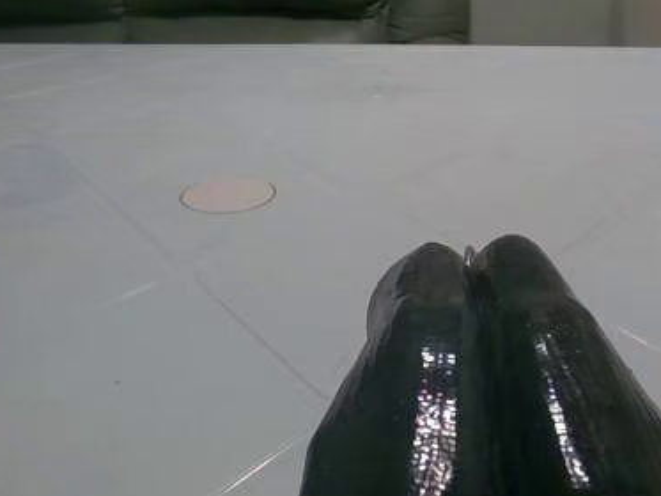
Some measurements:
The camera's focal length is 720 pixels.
From the lens, pixel [603, 356] is about 0.07 m away.
The depth of pixel [250, 418] is 0.22 m.
Measured from the camera, the closer of pixel [108, 440] and pixel [631, 339] is pixel [108, 440].
The depth of pixel [280, 300] is 0.28 m.
